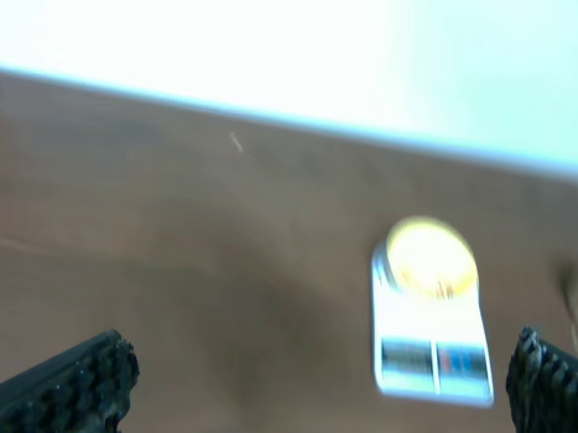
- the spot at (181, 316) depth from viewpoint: 505 millimeters
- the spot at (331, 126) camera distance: 768 millimeters
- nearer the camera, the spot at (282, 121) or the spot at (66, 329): The spot at (66, 329)
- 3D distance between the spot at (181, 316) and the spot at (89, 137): 360 millimeters
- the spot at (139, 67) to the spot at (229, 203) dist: 299 millimeters
